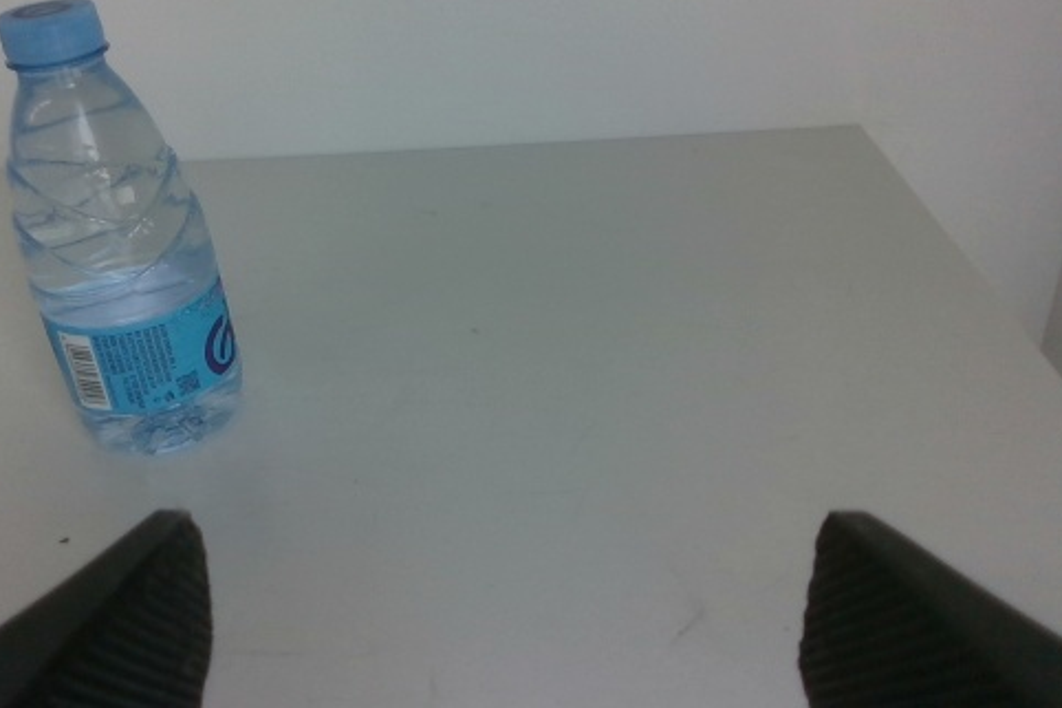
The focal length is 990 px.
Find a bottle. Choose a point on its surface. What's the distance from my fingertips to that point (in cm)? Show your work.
Where the fingertips would meet: at (505, 585), depth ≈ 11.9 cm
Bottle: at (109, 215), depth ≈ 33.7 cm
Forward = object depth - fingertip depth = 33.7 - 11.9 = 21.8 cm
Right of the fingertips ≈ -12.0 cm
Down from the fingertips ≈ -6.6 cm
Straight-line distance = sqrt(forward^2 + right^2 + down^2) = sqrt(21.8^2 + (-12.0)^2 + (-6.6)^2) = 25.7 cm
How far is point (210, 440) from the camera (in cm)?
39.4
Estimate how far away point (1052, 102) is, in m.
0.625
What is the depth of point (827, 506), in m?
0.335
